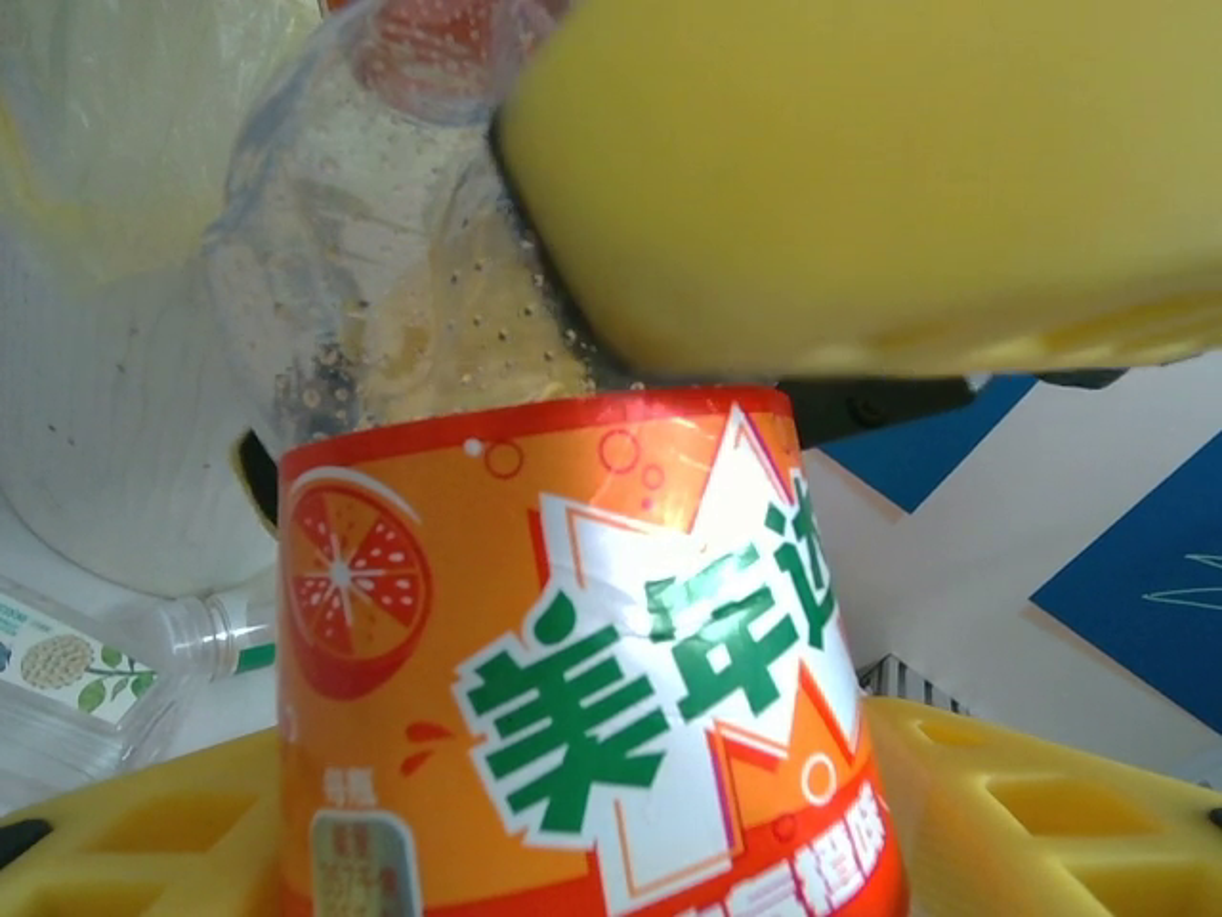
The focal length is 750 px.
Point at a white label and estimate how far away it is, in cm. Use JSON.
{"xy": [58, 663], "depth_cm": 28.2}
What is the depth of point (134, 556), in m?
0.368
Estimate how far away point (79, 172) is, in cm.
25.5
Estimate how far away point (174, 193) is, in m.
0.255
